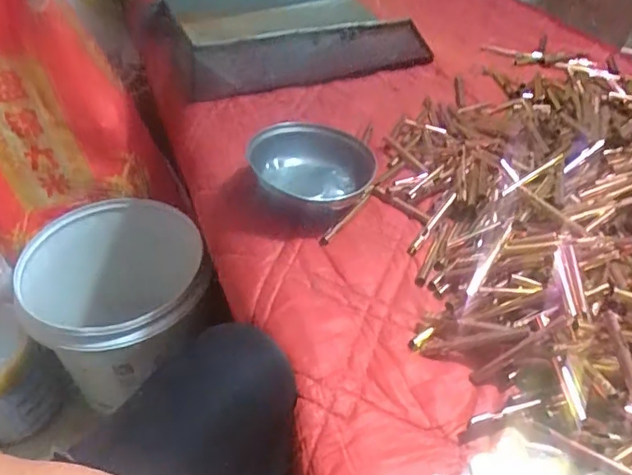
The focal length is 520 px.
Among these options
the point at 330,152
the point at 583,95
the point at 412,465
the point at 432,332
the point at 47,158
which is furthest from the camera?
the point at 47,158

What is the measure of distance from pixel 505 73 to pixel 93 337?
2.331ft

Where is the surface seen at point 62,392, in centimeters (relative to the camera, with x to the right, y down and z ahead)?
(-38.5, 23.5, 79.4)

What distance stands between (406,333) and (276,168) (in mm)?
255

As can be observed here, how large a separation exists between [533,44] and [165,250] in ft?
2.513

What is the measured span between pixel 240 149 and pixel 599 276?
1.491 ft

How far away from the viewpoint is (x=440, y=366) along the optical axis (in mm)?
443

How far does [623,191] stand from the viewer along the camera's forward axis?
551 mm

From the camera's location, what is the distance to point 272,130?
0.614 meters

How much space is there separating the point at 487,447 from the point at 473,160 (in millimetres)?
334

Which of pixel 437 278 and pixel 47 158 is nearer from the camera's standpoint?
pixel 437 278

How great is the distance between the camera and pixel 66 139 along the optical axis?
0.856 m

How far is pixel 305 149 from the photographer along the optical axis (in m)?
0.626

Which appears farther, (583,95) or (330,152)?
(583,95)

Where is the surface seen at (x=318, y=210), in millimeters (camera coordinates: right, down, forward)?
(3, -28, 551)

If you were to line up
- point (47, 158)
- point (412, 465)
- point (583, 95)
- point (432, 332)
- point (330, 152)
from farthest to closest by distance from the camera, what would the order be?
point (47, 158) → point (583, 95) → point (330, 152) → point (432, 332) → point (412, 465)

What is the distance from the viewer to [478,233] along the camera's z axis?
0.527 meters

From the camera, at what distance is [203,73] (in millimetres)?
818

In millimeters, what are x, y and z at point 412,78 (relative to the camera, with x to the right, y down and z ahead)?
(144, -237, 781)

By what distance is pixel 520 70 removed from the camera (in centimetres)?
81.8

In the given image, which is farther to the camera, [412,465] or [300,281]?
[300,281]

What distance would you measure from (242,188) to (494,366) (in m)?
0.349

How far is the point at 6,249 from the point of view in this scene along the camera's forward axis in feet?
2.989
